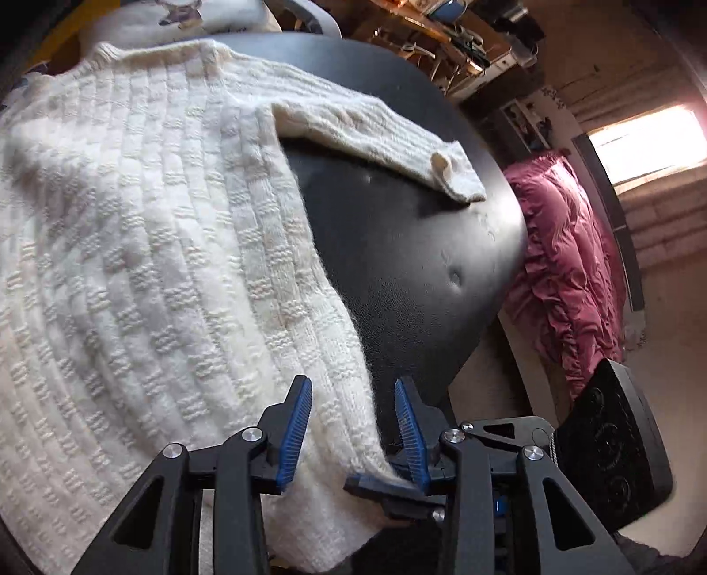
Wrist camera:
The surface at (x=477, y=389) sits 101.1 cm from the camera.
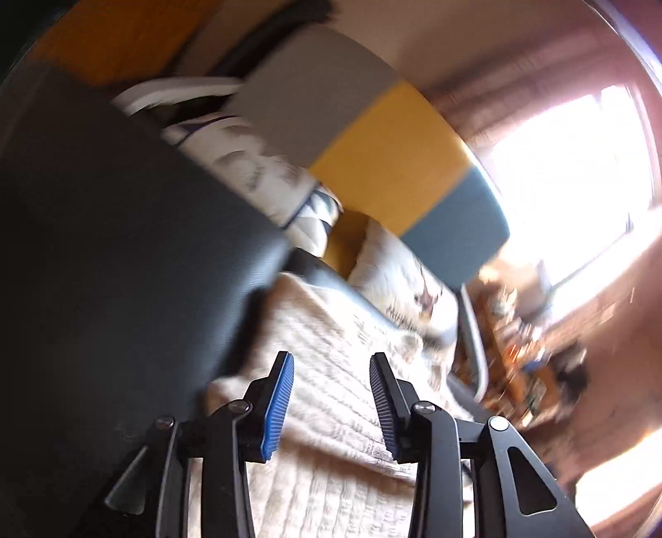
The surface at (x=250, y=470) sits 13.4 cm from the camera.
